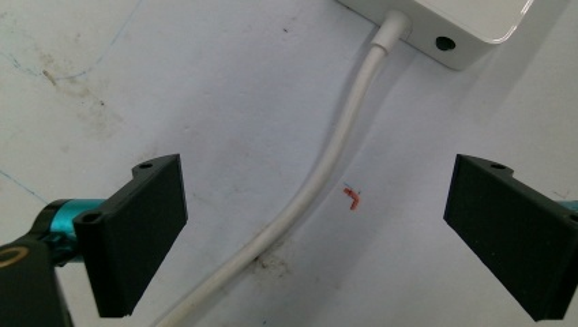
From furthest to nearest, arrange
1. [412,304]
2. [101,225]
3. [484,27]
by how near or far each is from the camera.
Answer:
[412,304]
[484,27]
[101,225]

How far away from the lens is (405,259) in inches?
5.81

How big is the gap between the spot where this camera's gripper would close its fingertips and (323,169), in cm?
3.6

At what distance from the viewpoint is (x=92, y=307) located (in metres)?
0.153

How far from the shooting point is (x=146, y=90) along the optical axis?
158mm

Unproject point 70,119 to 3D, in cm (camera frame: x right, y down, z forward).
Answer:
(-11.9, -2.4, 15.9)

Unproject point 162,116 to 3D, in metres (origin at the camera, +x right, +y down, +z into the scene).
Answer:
(-0.067, -0.025, 0.157)

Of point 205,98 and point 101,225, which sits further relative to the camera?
point 205,98

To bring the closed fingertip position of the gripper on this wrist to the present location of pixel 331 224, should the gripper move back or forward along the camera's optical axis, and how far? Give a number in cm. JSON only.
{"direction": "forward", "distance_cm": 3.6}

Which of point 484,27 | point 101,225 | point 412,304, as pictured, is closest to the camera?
point 101,225

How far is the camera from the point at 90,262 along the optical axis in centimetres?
6.4

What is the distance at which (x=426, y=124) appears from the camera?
0.150 m

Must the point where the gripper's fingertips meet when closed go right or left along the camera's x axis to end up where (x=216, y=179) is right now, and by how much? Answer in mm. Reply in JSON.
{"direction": "left", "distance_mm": 48}

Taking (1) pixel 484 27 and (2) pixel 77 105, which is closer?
(1) pixel 484 27

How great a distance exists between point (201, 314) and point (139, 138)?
97mm

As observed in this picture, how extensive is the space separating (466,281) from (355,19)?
0.145m

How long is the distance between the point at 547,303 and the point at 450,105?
0.351ft

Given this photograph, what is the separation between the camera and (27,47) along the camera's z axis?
6.38 inches

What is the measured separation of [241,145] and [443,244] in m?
0.114

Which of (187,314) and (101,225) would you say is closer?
(101,225)

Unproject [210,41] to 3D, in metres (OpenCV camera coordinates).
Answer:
(-0.042, -0.065, 0.157)

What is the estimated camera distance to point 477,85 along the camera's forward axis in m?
0.150

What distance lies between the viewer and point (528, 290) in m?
0.070

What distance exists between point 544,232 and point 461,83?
106 mm

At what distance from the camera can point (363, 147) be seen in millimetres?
151

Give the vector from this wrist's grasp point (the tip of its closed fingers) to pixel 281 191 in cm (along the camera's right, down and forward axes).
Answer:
(-1.4, 0.7, 3.8)

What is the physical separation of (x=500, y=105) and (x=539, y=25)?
0.149ft
